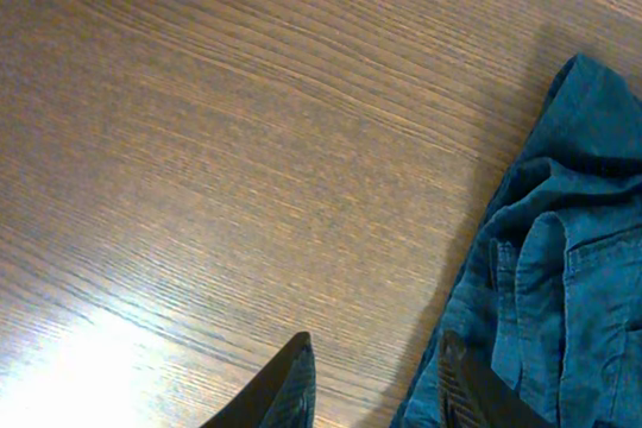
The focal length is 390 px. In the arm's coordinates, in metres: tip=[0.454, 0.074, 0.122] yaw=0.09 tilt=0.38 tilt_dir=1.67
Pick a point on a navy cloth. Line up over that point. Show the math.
Navy cloth: at (604, 301)
Where the gripper would land: (377, 255)
Error right in the image ≈ 0.129 m
Error up in the image ≈ -0.023 m
Image right, in the arm's axes = (cos(yaw), sin(yaw)) = (cos(0.09), sin(0.09)) = (0.996, 0.090)
Image up, in the arm's axes = (-sin(yaw), cos(yaw)) = (-0.090, 0.996)
Move = error right × image right + error up × image up = 0.129 × (0.996, 0.090) + (-0.023) × (-0.090, 0.996) = (0.131, -0.011) m
Goal = tip + move = (0.454, 0.074) + (0.131, -0.011) = (0.585, 0.063) m
Distance to move = √(0.131² + (-0.011)²) = 0.131 m
Already lined up (within 0.02 m)? 0.131 ≥ 0.02, so no
